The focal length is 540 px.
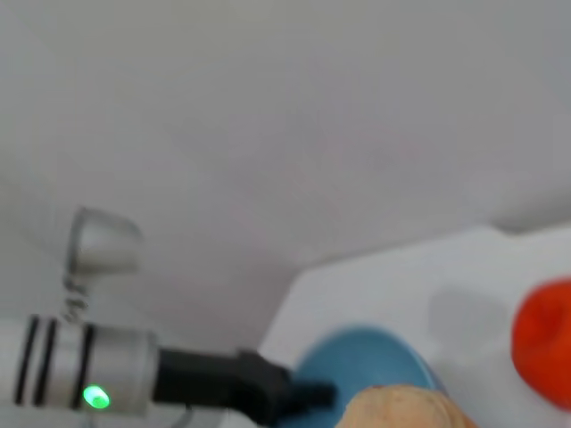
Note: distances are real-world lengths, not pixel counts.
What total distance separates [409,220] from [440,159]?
11.8 cm

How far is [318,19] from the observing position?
0.442 meters

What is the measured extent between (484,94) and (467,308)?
195 millimetres

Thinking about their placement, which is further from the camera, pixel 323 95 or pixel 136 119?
pixel 136 119

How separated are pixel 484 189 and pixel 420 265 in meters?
0.129

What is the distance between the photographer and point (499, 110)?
1.413 feet

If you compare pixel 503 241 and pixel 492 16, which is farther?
pixel 503 241

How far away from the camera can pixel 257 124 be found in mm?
598

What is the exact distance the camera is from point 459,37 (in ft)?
1.296

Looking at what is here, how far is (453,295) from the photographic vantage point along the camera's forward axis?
1.729ft

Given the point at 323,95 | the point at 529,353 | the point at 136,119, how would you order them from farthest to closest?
1. the point at 136,119
2. the point at 323,95
3. the point at 529,353

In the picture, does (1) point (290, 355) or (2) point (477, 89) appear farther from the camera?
(1) point (290, 355)

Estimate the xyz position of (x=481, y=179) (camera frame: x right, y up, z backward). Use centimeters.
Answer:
(17.5, 3.3, -50.3)

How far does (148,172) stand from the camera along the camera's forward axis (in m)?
0.814

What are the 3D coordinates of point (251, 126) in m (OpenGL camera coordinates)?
(-0.045, 0.100, -0.606)

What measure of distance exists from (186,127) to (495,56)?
39.1 cm

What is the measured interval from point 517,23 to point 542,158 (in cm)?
12.9

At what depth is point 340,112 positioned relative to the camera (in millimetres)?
520

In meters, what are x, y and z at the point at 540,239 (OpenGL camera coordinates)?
(0.218, -0.021, -0.479)

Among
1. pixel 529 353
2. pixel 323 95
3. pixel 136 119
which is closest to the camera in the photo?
pixel 529 353

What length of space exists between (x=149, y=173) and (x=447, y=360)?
0.522 m

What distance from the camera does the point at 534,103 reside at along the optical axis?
0.410 meters

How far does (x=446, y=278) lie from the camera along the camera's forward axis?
0.553 m
